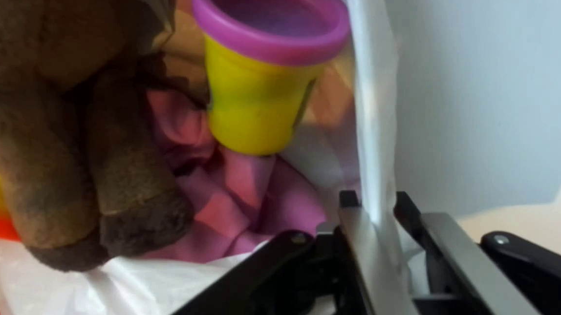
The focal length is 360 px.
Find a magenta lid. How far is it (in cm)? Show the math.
Pixel: (280, 25)
Endpoints: (200, 26), (350, 26)
Apparent span = 350 − 200 = 150 px
Physical span ≈ 4.5 cm
Depth = focal length × physical span ÷ apparent span = 360 × 4.5 ÷ 150 = 10.8 cm
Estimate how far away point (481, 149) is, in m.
0.164
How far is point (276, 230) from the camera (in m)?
0.171
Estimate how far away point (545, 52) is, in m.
0.134
